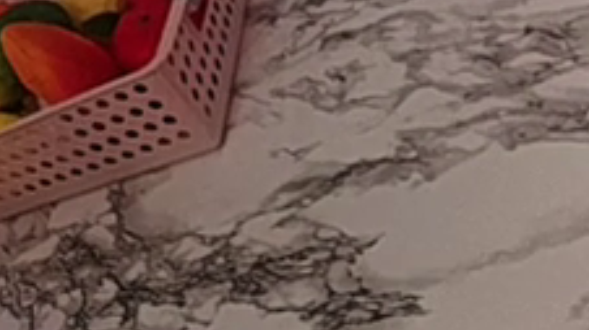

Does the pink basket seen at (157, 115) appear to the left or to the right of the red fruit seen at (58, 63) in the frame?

right

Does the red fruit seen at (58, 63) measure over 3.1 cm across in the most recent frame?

yes

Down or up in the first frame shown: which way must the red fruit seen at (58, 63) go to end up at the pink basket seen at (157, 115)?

down

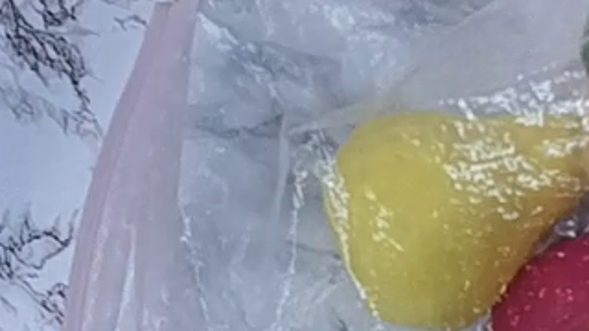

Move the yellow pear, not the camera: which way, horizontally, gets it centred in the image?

left

